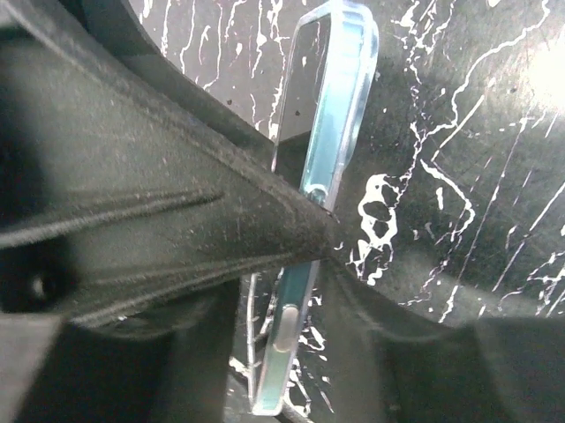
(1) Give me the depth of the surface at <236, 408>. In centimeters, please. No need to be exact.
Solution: 7 cm
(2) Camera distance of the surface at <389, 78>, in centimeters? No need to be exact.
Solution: 18 cm
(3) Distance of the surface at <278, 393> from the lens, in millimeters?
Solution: 121 mm
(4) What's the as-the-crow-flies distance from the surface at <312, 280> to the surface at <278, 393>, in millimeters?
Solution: 45 mm
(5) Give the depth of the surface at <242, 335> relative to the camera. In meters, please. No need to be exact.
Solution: 0.07 m
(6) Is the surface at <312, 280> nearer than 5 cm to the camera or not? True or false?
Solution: false
